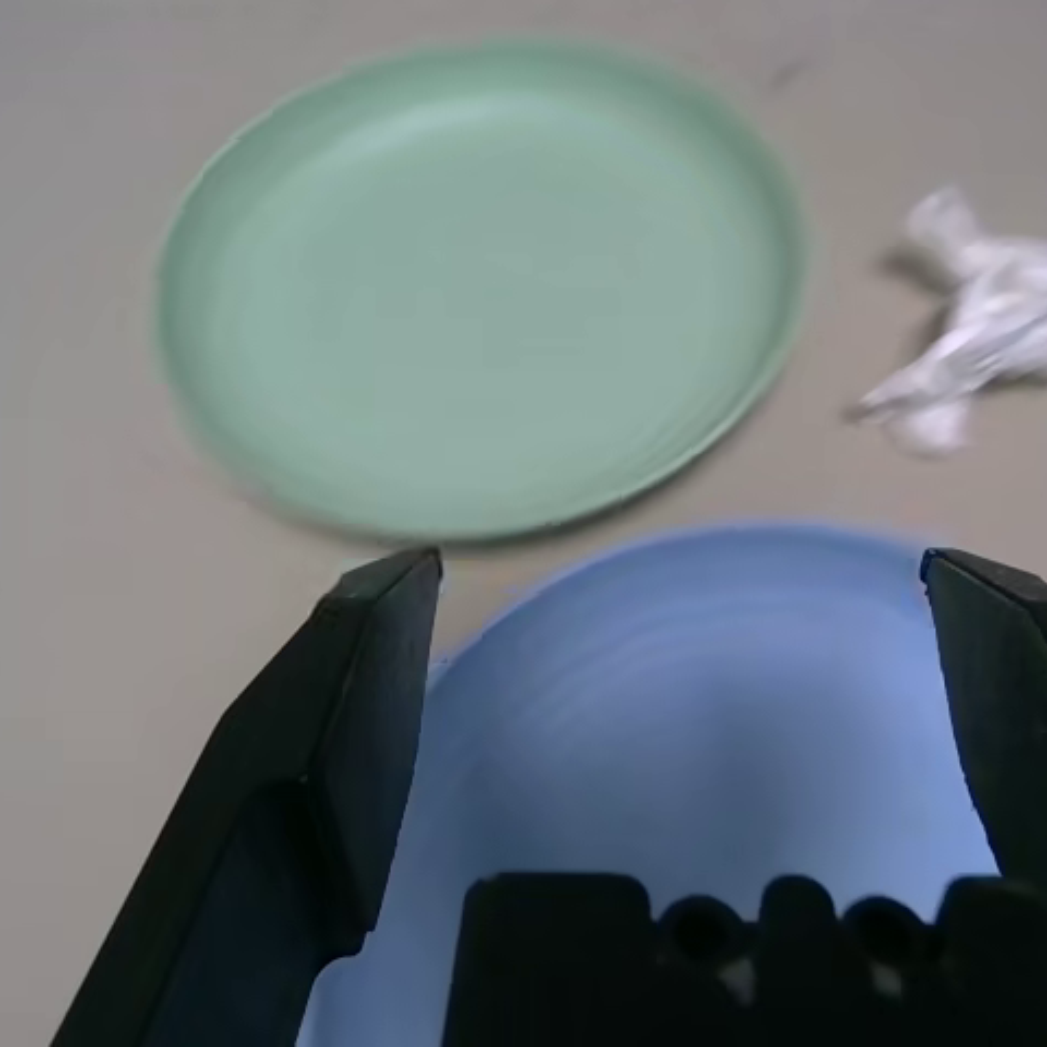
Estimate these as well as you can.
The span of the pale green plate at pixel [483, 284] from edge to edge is 18.6 centimetres.
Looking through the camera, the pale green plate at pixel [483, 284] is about 26.6 centimetres away.
